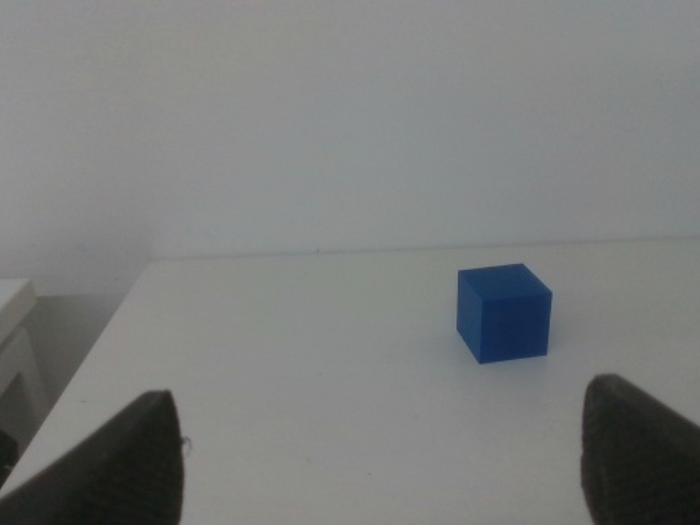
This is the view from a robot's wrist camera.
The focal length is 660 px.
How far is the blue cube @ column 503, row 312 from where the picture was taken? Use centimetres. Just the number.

44.6

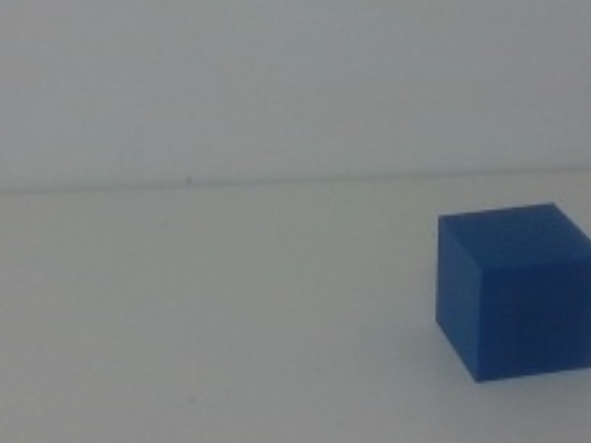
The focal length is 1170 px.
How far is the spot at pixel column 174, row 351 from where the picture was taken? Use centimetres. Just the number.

49.7

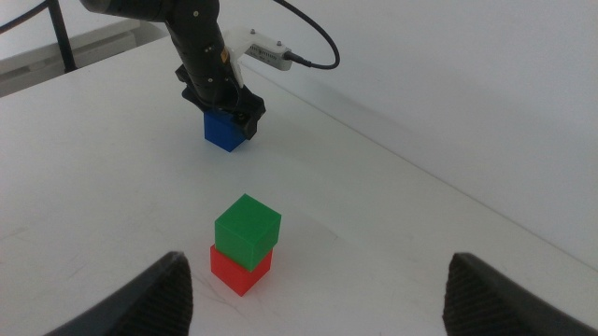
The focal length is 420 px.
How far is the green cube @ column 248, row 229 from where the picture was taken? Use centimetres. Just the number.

42.4

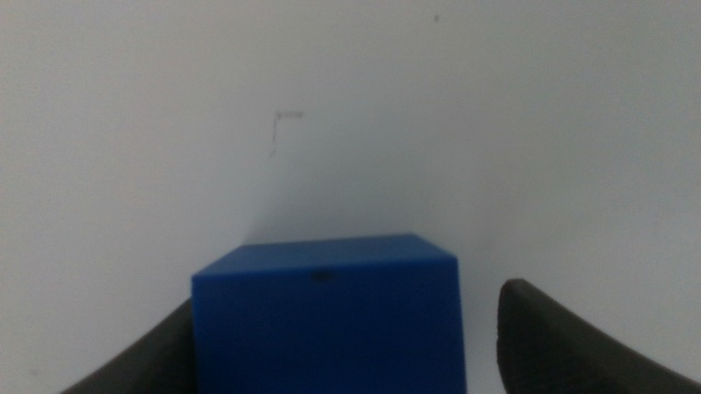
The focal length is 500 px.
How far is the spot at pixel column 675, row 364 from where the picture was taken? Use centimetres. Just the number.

15.3

